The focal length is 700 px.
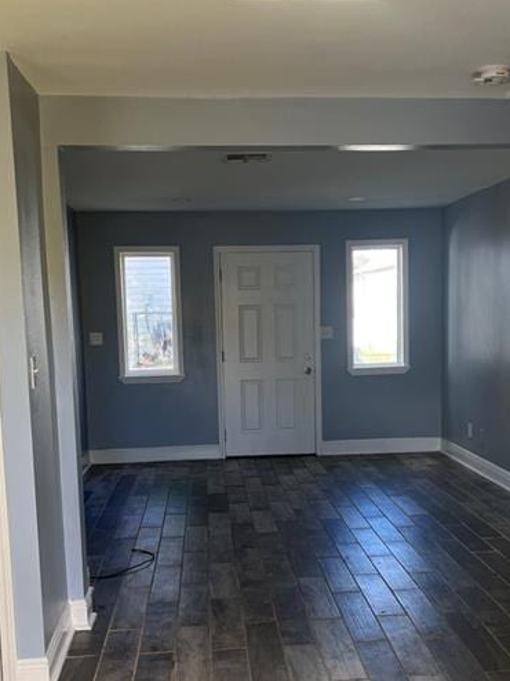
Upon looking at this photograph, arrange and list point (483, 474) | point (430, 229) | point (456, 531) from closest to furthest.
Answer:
point (456, 531) < point (483, 474) < point (430, 229)

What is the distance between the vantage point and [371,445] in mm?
7028

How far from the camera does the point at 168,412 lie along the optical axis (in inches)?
270

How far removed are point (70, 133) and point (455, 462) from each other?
477 centimetres

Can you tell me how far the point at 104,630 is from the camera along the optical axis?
3154mm

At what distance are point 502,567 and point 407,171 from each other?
2758mm

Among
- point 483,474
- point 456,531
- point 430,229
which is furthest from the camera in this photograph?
point 430,229

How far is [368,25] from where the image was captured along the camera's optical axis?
7.84 feet

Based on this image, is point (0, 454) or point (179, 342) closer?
point (0, 454)

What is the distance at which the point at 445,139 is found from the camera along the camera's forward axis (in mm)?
3203

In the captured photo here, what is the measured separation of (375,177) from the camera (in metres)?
5.19

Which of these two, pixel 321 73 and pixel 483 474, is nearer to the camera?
pixel 321 73

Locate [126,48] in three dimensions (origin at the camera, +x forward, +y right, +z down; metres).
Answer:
(2.55, -0.45, -1.00)

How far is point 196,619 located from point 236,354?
3.84 meters

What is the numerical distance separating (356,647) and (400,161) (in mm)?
3091

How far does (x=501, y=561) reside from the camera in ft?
12.6

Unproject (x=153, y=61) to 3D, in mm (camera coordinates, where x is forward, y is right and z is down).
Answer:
(2669, -367, -1009)

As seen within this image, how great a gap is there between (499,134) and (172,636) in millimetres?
2706

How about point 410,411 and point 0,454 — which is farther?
point 410,411

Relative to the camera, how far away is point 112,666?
2.82m

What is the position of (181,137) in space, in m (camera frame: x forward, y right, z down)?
(3.07, -0.31, -0.85)

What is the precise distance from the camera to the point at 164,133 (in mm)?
3070

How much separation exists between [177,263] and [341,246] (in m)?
1.62
